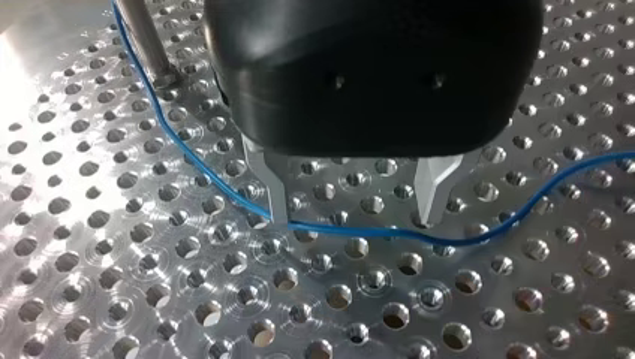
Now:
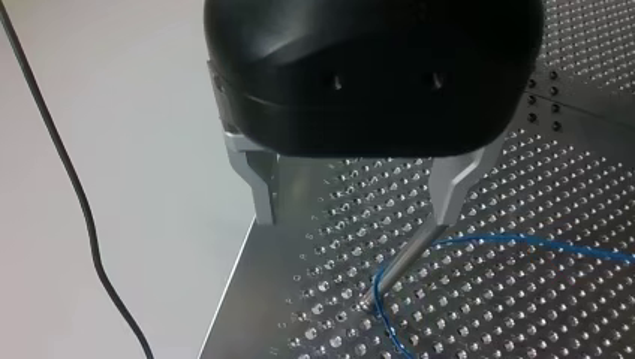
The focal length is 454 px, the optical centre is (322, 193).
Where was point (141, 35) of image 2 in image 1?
out of view
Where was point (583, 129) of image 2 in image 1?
out of view
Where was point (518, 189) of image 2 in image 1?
out of view
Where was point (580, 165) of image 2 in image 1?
out of view
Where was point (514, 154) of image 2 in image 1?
out of view
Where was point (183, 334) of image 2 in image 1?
out of view
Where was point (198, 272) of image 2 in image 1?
out of view
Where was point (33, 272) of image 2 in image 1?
out of view
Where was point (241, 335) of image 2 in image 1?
out of view
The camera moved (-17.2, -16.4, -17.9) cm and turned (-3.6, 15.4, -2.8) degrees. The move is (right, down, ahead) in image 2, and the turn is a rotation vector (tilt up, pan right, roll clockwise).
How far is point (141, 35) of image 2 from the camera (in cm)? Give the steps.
Same point in image 1: out of view, so can't triangulate
Depth ≈ 50.9 cm
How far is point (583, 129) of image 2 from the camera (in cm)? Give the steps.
Same point in image 1: out of view, so can't triangulate
Depth ≈ 53.8 cm
